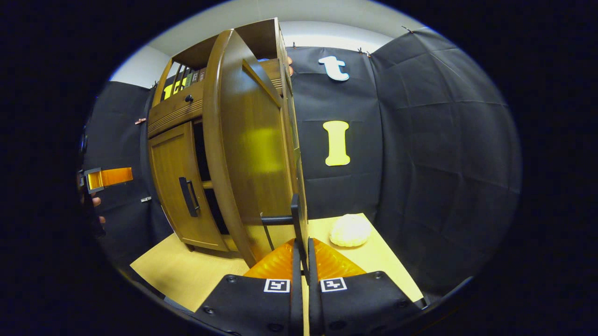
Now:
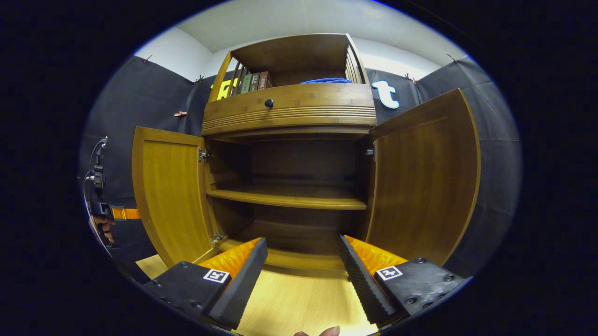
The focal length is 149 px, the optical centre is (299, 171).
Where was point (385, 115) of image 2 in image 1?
[333, 88]
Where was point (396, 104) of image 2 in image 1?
[345, 76]
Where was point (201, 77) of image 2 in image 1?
[155, 83]
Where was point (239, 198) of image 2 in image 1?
hidden
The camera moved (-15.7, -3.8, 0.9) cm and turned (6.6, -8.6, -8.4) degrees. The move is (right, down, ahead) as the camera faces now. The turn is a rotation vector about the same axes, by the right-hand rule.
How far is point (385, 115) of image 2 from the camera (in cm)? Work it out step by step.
Same point in image 1: (333, 88)
Lens distortion: too large to triangulate
Depth by eye: about 84.4 cm
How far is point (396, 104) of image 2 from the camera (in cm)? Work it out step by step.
Same point in image 1: (345, 76)
Lens distortion: too large to triangulate
Depth by eye: about 82.2 cm
